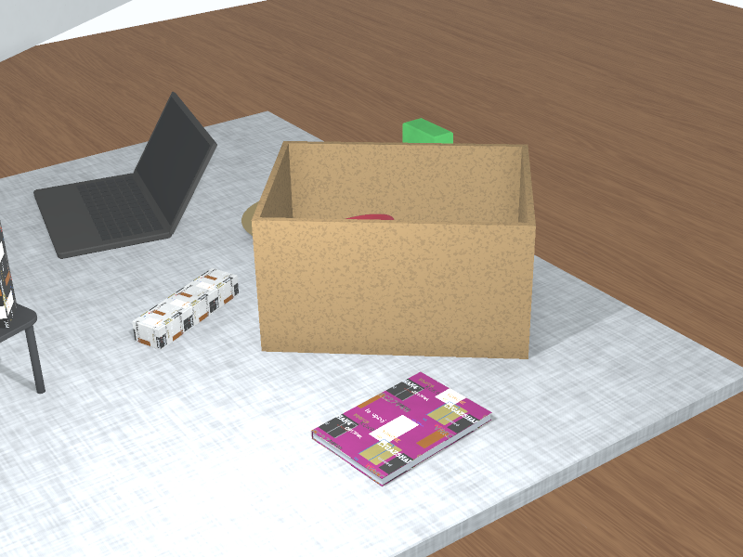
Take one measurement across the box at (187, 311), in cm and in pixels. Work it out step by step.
True size ≈ 6.3 cm
Opposite edges: (175, 292), (196, 324)
Apparent size = sqrt((196 - 175)^2 + (324 - 292)^2) = 38 px
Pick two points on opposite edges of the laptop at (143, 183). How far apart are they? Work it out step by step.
True size ≈ 34.0 cm
Opposite edges: (55, 247), (210, 136)
Apparent size = sqrt((210 - 55)^2 + (247 - 136)^2) = 191 px
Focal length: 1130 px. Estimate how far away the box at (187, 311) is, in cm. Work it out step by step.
Depth = focal length * true size / apparent size = 1130 * 6.3 / 38 = 187.3 cm
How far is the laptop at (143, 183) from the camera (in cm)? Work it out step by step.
Depth = focal length * true size / apparent size = 1130 * 34.0 / 191 = 201.2 cm
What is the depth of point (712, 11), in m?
6.259
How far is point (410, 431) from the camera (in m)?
1.509
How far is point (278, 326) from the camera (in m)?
1.690
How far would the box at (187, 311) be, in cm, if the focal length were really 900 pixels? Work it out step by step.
Depth = focal length * true size / apparent size = 900 * 6.3 / 38 = 149.2 cm
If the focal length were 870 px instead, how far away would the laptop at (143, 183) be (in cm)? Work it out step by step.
Depth = focal length * true size / apparent size = 870 * 34.0 / 191 = 154.9 cm
